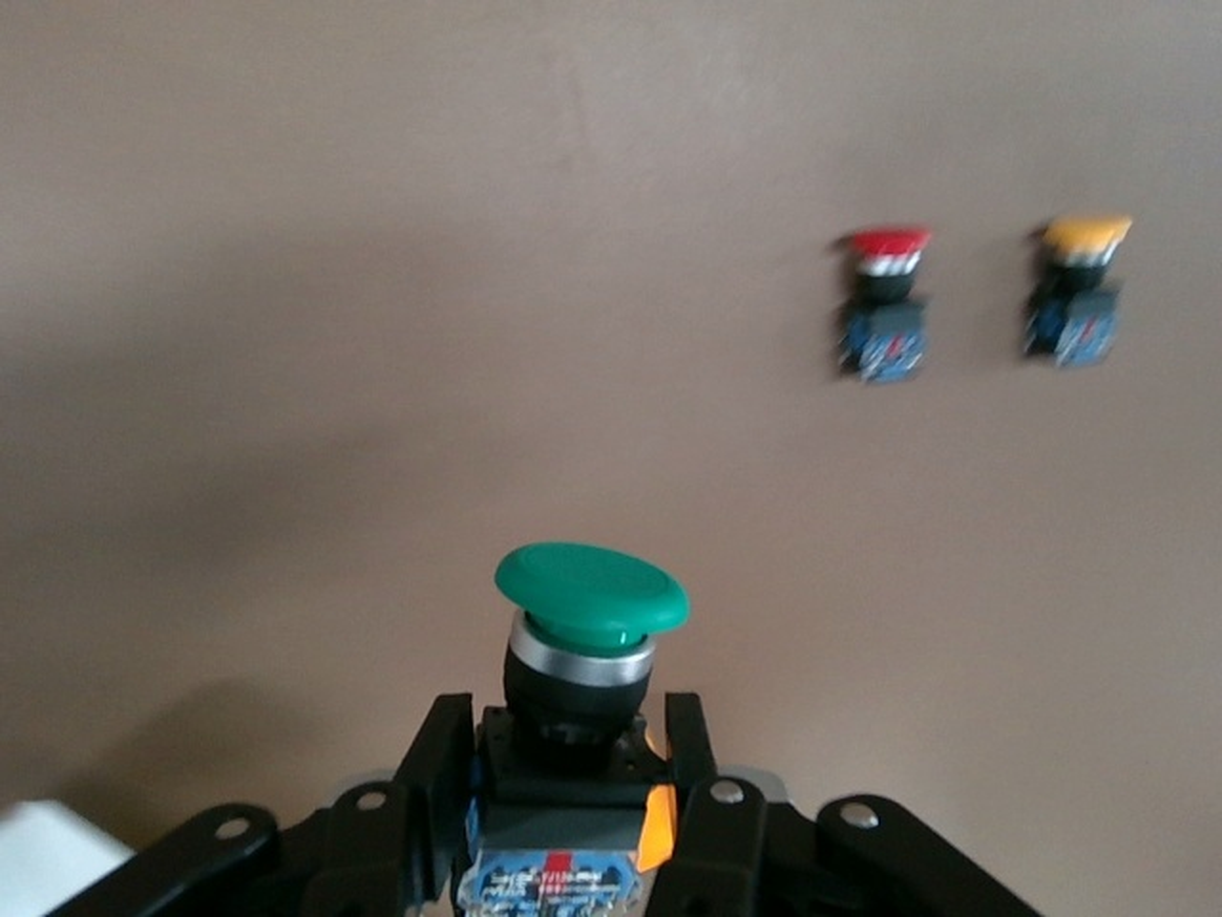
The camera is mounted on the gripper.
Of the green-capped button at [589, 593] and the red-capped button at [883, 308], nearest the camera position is the green-capped button.
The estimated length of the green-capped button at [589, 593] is 3.5 cm.
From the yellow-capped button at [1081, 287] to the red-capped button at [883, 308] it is 12.6 cm.
